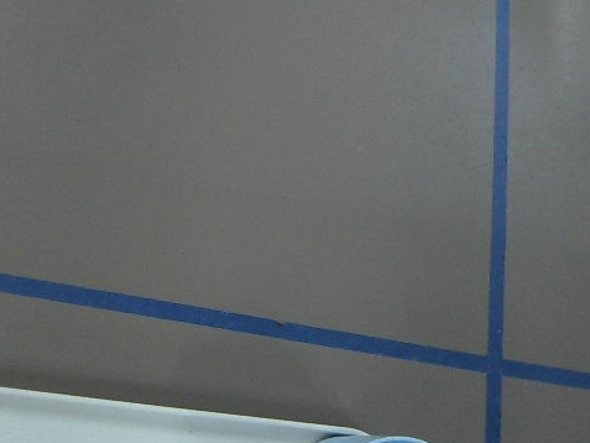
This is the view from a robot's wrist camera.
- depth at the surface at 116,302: 32 cm
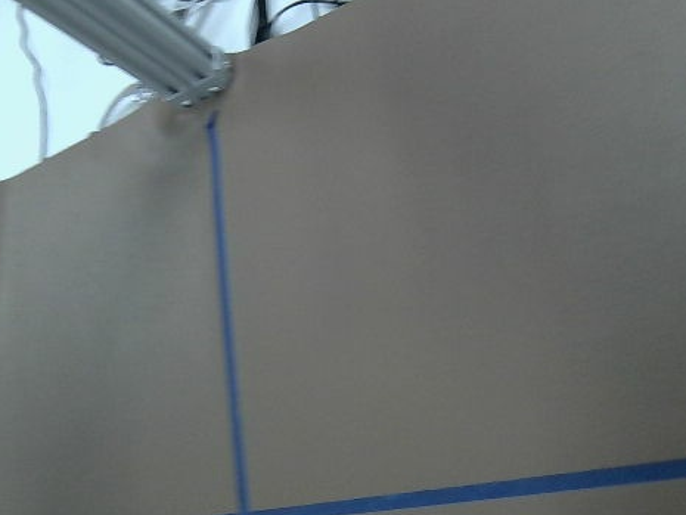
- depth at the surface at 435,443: 44 cm
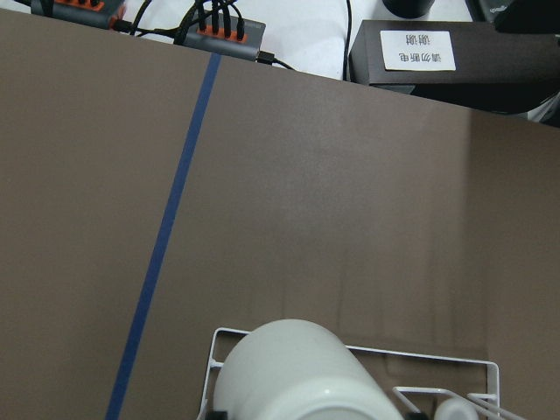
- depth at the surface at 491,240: 36 cm
